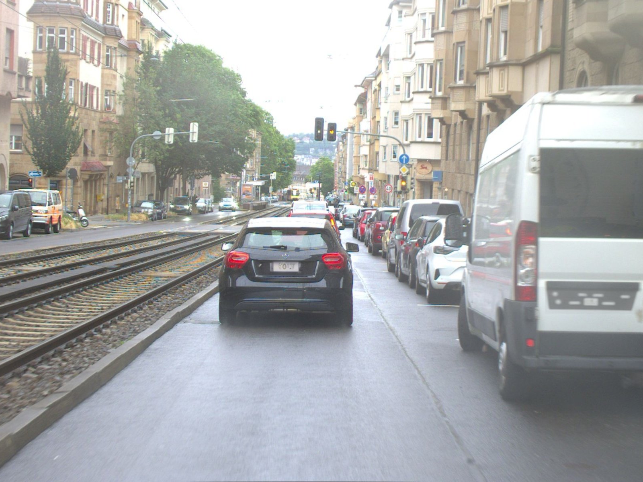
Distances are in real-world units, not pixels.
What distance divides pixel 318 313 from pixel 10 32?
52.5 meters

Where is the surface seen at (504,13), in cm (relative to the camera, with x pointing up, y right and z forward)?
(799, 647, 4871)

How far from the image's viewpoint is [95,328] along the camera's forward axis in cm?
1852

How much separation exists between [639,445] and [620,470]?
1289 mm

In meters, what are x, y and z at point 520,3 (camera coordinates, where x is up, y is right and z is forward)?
(7.65, 6.45, 44.68)

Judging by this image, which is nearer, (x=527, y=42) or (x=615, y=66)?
(x=615, y=66)

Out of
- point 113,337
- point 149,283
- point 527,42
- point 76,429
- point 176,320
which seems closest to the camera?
point 76,429

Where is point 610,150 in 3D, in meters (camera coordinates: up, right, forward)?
(0.67, 2.17, 10.36)

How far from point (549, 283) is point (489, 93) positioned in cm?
3999

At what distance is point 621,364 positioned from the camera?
10299 mm

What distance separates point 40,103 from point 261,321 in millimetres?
57059

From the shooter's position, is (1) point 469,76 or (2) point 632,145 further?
(1) point 469,76

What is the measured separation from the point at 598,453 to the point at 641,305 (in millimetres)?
1145

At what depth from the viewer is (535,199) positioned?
1033cm

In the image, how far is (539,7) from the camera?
146ft

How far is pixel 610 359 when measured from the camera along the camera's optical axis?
1033cm

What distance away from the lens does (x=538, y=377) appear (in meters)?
10.4

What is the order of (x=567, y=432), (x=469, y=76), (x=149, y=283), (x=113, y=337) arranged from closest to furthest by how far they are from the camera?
(x=567, y=432) < (x=113, y=337) < (x=149, y=283) < (x=469, y=76)

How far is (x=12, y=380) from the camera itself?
11920mm

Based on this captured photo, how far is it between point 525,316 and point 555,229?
2.25 feet

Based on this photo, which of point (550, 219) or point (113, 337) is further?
point (113, 337)

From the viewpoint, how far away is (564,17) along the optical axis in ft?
129

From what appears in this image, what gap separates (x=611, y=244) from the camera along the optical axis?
10332 millimetres
